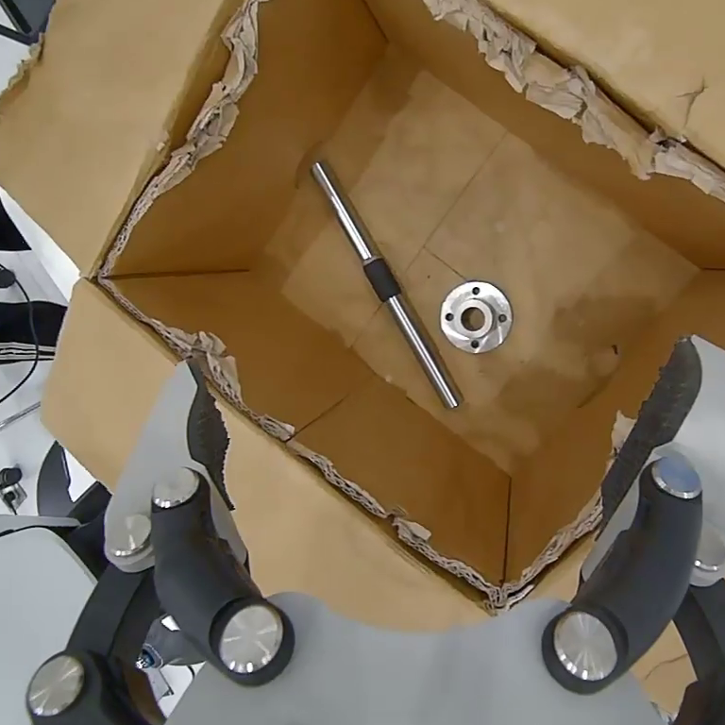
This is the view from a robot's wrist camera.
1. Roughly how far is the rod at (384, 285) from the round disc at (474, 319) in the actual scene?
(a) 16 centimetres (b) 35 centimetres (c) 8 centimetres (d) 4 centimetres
(c) 8 centimetres
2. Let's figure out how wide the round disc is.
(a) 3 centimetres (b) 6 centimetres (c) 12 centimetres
(b) 6 centimetres
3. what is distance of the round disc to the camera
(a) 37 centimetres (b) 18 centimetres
(a) 37 centimetres
